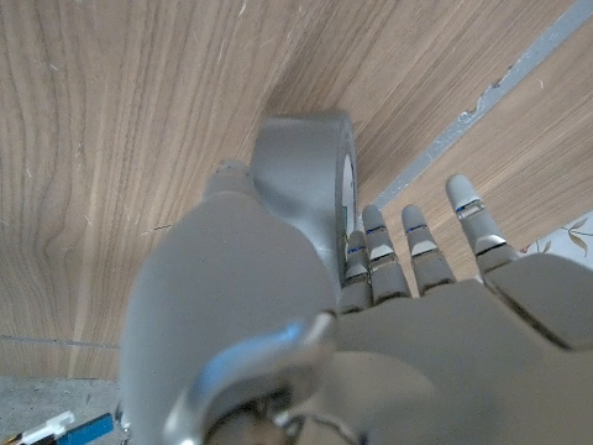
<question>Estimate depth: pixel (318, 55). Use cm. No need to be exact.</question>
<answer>19 cm</answer>
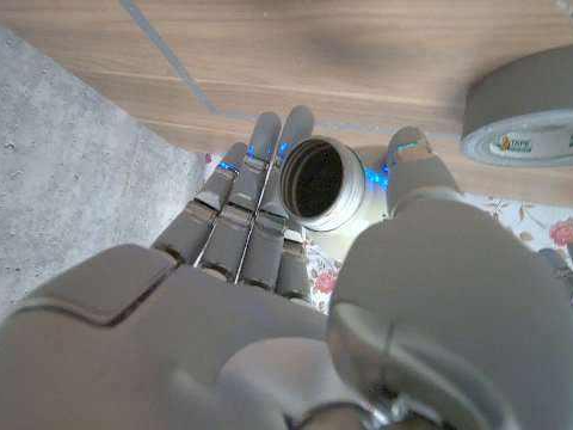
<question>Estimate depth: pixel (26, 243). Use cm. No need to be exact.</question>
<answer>39 cm</answer>
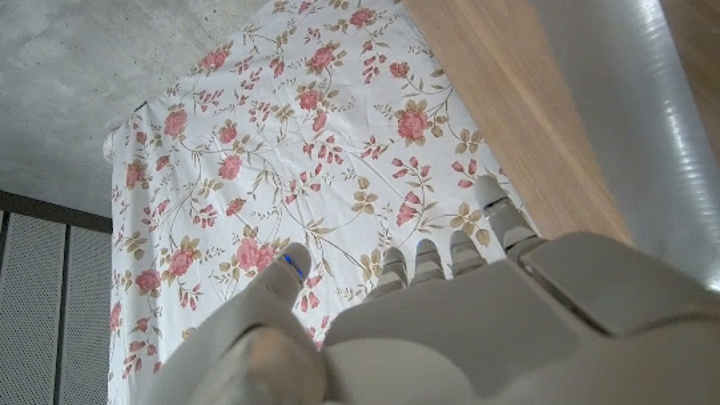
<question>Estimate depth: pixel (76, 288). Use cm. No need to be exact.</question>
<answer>122 cm</answer>
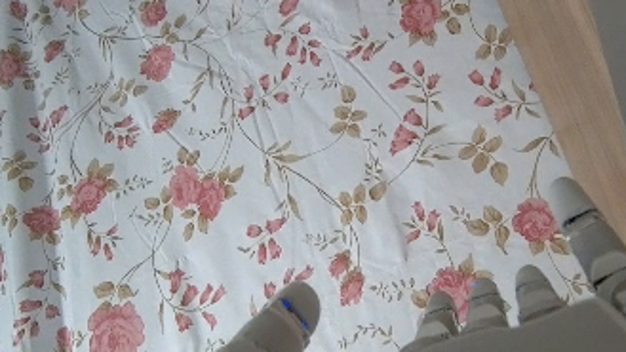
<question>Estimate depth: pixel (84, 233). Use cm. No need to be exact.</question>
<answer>66 cm</answer>
